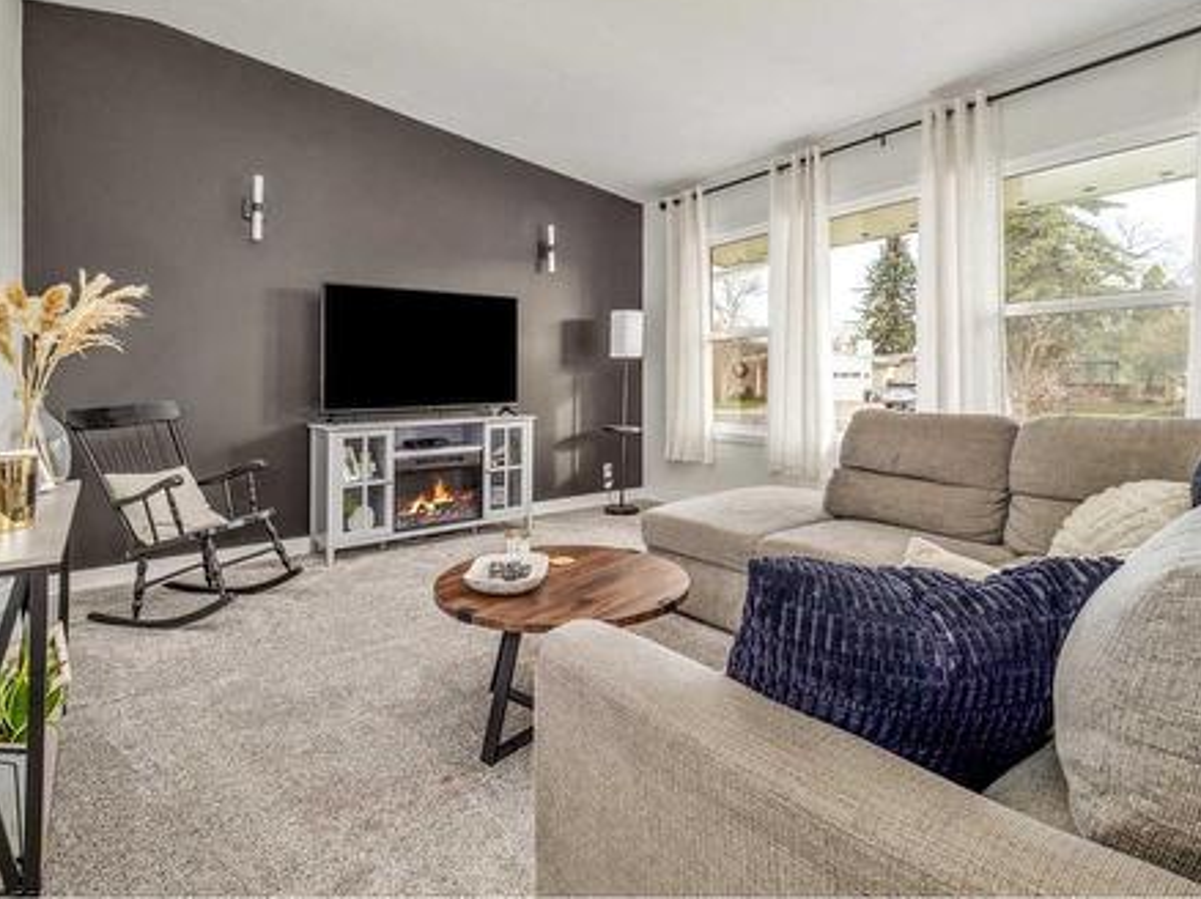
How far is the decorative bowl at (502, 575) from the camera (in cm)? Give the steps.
Opposite edges: (463, 575), (548, 571)
Physical size ~ 25.5 cm
Apparent size = sqrt((548 - 463)**2 + (575 - 571)**2) = 85 px
Focal length ~ 690 px
Distance = focal length * physical size / apparent size = 690 * 25.5 / 85 = 207.0 cm
